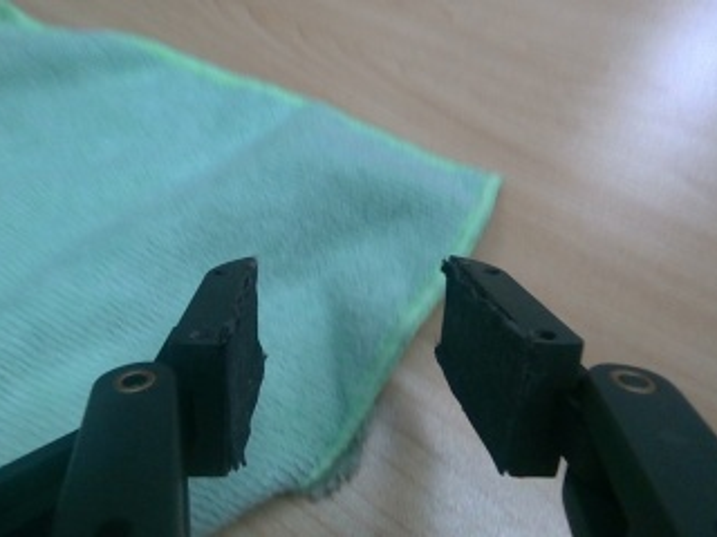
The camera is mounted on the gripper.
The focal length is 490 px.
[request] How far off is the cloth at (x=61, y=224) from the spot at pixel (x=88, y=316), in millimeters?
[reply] 40 mm
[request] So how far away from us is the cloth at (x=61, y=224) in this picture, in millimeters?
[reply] 153 mm
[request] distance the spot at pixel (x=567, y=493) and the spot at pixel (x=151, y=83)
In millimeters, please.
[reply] 197 mm
